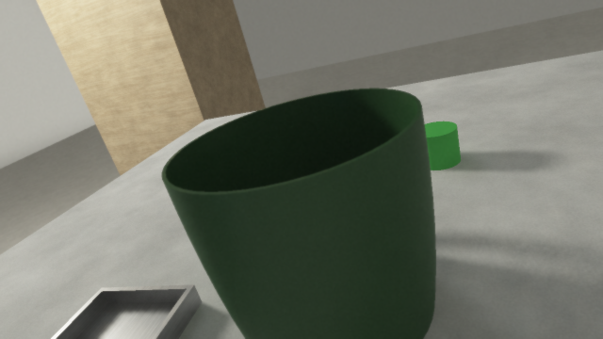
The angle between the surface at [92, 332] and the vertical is 90°.
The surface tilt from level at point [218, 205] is 90°.
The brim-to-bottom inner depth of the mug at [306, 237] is 7.3 cm.
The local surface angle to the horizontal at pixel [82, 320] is 89°.
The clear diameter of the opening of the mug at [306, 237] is 8.6 cm.
